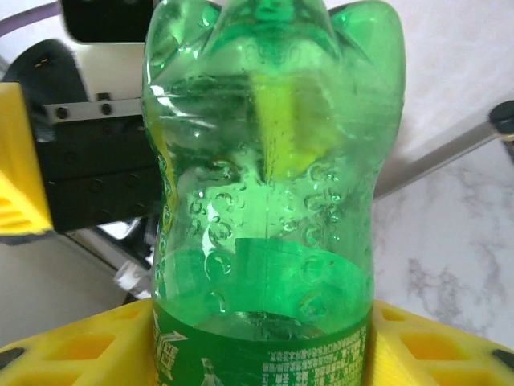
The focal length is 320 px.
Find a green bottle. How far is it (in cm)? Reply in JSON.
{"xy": [274, 96], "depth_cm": 6.5}
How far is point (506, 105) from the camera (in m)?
0.415
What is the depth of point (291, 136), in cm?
6.6
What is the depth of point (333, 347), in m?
0.066
